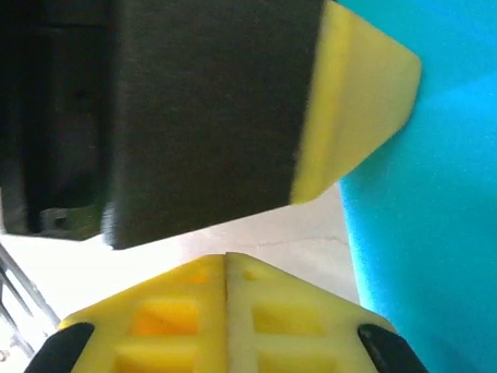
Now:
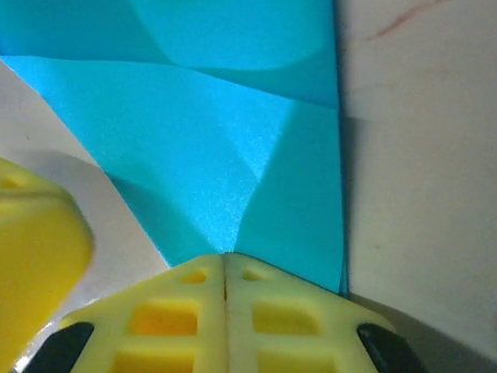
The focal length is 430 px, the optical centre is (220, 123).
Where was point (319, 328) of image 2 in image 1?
on the gripper
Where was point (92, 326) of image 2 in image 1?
on the gripper
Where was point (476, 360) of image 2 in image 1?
out of view
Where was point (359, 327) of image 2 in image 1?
on the gripper
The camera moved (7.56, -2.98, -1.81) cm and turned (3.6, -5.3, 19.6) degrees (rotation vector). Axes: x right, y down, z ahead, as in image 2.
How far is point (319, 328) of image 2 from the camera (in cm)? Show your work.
Match in image 1: it moves with the camera, so can't triangulate
Depth ≈ 6.7 cm
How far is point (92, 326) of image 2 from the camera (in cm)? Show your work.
Match in image 1: it moves with the camera, so can't triangulate
Depth ≈ 6.3 cm
